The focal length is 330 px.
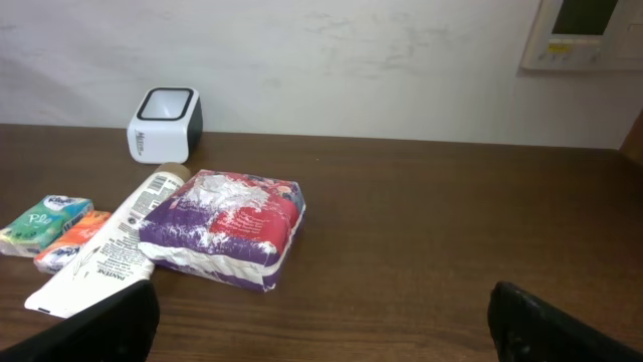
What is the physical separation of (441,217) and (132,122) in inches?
18.23

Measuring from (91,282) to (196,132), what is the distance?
338 mm

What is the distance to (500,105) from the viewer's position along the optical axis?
590 millimetres

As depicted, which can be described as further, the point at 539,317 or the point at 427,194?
the point at 427,194

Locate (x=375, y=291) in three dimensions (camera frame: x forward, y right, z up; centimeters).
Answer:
(30.7, 5.3, -10.5)

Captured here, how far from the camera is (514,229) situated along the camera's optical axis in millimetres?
396

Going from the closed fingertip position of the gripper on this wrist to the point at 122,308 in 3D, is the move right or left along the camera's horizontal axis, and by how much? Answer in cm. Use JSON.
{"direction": "left", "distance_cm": 4.8}

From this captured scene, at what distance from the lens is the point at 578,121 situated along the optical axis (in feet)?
1.973

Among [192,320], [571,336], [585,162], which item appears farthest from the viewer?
[585,162]

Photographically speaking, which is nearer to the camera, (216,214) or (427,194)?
(216,214)

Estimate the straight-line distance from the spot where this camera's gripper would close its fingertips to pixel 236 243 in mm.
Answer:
193

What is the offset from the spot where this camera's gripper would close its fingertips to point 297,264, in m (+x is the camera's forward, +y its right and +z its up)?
(0.239, -0.021, -0.052)

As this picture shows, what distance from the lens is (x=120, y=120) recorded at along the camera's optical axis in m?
0.626

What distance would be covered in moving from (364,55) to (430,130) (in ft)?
0.625

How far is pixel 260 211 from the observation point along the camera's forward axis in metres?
0.304

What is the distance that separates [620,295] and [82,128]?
0.836m

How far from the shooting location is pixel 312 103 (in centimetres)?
59.8

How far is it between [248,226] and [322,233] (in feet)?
0.373

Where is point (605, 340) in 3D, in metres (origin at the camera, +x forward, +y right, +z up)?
(0.062, 0.055, -0.031)

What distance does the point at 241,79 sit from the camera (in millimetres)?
579

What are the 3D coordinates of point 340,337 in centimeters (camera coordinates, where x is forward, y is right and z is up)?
(26.5, 1.8, -12.8)

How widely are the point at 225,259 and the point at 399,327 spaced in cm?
15.8

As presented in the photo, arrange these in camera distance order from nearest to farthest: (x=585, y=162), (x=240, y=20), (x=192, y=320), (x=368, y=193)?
(x=192, y=320)
(x=368, y=193)
(x=240, y=20)
(x=585, y=162)

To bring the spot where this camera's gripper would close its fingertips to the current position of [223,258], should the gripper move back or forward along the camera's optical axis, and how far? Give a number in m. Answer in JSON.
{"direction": "forward", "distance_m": 0.183}

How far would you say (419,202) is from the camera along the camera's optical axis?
0.441m

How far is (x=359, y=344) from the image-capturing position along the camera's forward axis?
260mm

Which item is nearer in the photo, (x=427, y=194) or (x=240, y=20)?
(x=427, y=194)
